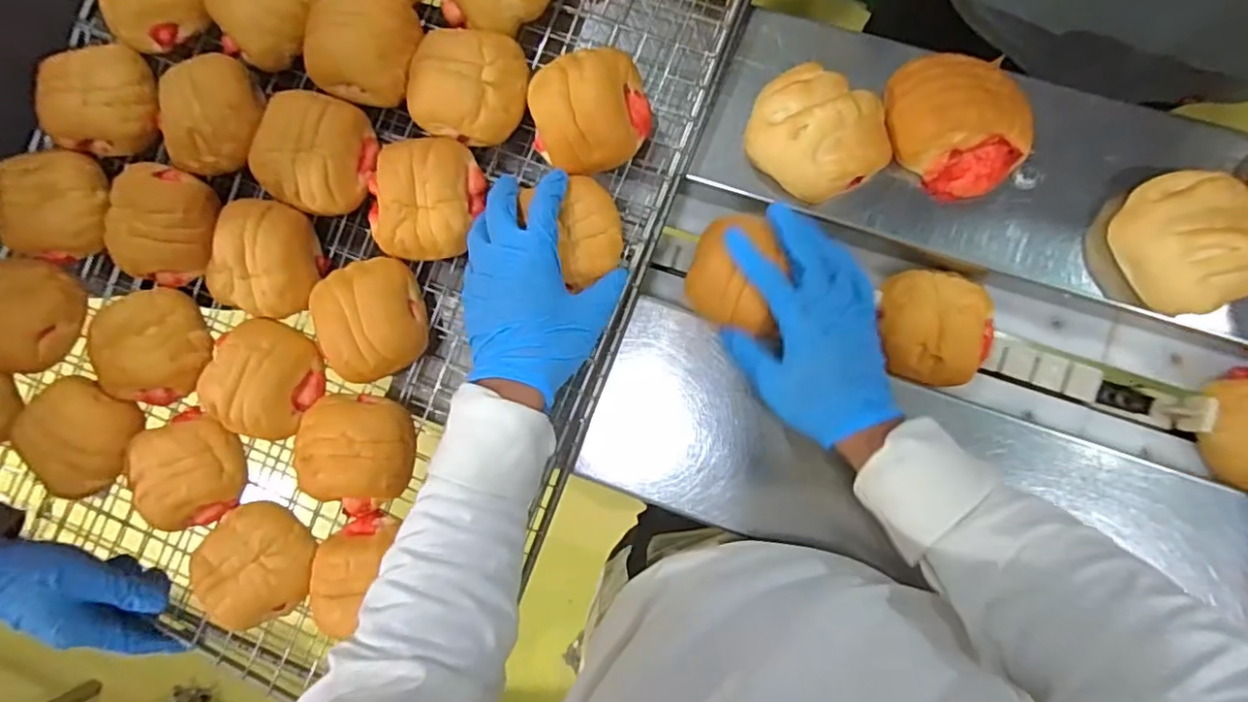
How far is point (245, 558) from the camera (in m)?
0.46
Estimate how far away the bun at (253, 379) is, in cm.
49.0
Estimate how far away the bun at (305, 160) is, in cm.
48.4
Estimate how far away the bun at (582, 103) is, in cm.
47.3
